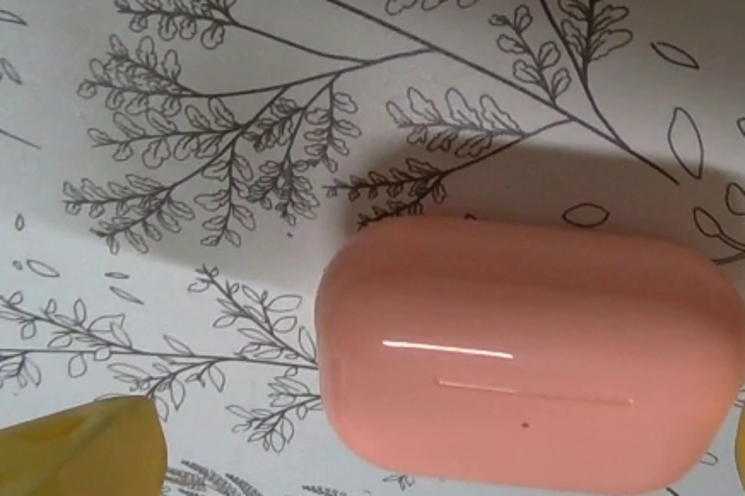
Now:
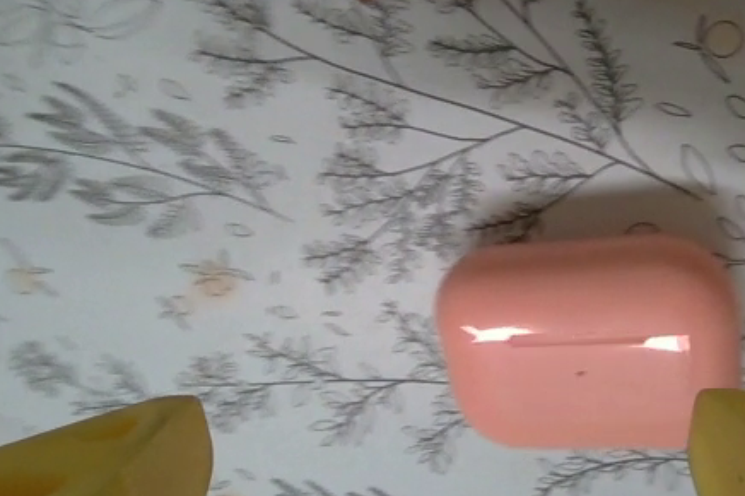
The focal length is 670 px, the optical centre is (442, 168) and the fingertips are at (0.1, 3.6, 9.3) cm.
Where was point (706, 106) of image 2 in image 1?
[725, 57]
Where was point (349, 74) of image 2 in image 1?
out of view
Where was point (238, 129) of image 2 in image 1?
out of view
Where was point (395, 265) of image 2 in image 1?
[216, 224]
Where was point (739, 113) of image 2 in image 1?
out of view
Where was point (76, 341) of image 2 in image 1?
out of view
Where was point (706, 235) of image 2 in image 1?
[672, 227]
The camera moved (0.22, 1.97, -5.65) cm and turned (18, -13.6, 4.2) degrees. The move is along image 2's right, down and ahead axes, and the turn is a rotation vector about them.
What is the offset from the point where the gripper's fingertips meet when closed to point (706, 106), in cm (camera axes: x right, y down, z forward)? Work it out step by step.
Match in image 1: (725, 57)
Lens distortion: small
With the camera's turn undone = (725, 57) rotated by (-18, 13.6, -4.2) degrees = (932, 240)
Parallax in x = 932 − 706 = 226 px
Pixels from centre = 932 − 442 = 490 px
Depth = (focal length × move right − pixels from centre × move ahead) / parallax = (670 × 0.22 − 490 × (-5.65)) / 226 = (147.4 − (-2768.5)) / 226 = 2915.9 / 226 = 12.9 cm
Right of the camera = (x − centre x) × depth / focal length = (706 − 442) × 12.9 / 670 = 5.1 cm
Down from the camera = (y − centre y) × depth / focal length = (106 − 168) × 12.9 / 670 = -1.2 cm
From the fingertips = (right, down, depth) − fingertips = (5.1, -1.2, 12.9) − (0.1, 3.6, 9.3) = (5.0, -4.8, 3.6) cm
Is that point where the fingertips would close? no
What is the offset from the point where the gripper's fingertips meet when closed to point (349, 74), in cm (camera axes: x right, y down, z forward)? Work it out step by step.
Match in image 1: out of view, so can't triangulate
Estimated depth ≈ 14.6 cm
Right of the camera = (x − centre x) × depth / focal length = (349 − 442) × 14.6 / 670 = -2.0 cm
Down from the camera = (y − centre y) × depth / focal length = (74 − 168) × 14.6 / 670 = -2.0 cm
From the fingertips = (right, down, depth) − fingertips = (-2.0, -2.0, 14.6) − (0.1, 3.6, 9.3) = (-2.1, -5.6, 5.3) cm
Is that point where the fingertips would close? no
